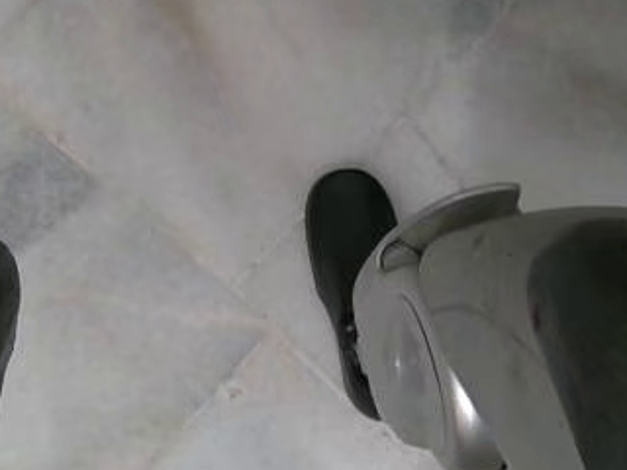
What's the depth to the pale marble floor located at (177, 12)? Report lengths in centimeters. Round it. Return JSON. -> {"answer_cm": 59}
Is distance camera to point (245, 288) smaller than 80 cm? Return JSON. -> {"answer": true}
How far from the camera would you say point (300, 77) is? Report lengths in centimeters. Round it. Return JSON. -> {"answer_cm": 60}
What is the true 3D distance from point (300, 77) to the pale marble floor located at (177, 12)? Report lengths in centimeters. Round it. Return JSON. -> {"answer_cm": 10}
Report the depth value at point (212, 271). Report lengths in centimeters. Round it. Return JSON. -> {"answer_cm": 61}
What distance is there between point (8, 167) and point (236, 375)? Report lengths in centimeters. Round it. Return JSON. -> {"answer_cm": 24}
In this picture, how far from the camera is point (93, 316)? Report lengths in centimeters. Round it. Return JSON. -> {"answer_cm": 61}
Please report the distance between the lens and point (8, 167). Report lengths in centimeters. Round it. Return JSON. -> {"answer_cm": 60}
